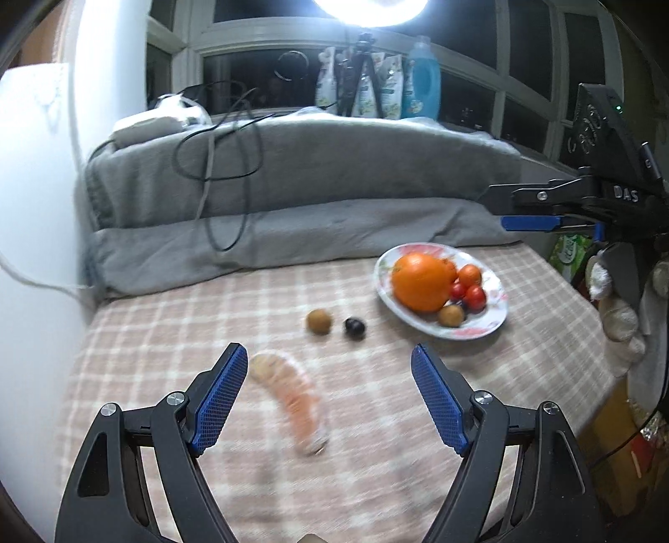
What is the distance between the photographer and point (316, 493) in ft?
0.467

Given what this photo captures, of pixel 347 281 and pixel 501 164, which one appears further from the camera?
pixel 501 164

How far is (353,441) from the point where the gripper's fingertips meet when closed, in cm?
11.3

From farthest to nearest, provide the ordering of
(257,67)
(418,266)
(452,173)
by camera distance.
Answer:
1. (257,67)
2. (452,173)
3. (418,266)

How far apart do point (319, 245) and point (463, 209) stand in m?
0.275

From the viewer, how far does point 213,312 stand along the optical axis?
0.951 ft

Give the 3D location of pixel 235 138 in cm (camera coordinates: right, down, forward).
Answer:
(-12.5, -18.5, 29.1)

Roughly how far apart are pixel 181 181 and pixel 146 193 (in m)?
0.062

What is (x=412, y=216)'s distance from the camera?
398 mm

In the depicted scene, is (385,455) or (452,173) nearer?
(385,455)

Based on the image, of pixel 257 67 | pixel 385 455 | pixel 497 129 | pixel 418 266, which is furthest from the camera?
pixel 497 129

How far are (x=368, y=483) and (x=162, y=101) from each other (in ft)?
1.777

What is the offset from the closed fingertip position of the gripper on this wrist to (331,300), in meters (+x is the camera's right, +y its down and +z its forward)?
(0.002, -0.006, 0.185)

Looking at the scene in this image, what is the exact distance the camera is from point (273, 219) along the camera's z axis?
0.344 metres

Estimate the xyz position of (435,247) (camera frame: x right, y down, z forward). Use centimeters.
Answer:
(15.8, -4.5, 36.3)

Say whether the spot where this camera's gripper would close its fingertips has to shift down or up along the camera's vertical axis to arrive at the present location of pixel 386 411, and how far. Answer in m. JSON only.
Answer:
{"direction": "down", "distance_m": 0.083}

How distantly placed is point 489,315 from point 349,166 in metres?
0.281

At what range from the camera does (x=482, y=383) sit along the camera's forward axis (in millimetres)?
216

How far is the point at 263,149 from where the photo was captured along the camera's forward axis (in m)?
0.311

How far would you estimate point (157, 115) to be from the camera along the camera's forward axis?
258 mm

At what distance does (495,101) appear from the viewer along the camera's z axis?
1.006 meters

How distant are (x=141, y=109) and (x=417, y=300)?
2.317 feet

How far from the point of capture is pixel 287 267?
0.367 meters

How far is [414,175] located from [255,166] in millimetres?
252

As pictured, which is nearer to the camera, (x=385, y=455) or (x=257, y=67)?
(x=385, y=455)

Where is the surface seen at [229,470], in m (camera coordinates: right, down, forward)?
(-0.080, 0.153, 0.151)

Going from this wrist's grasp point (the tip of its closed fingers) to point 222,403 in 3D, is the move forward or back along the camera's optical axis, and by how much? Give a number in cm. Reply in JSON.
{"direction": "back", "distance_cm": 4.7}
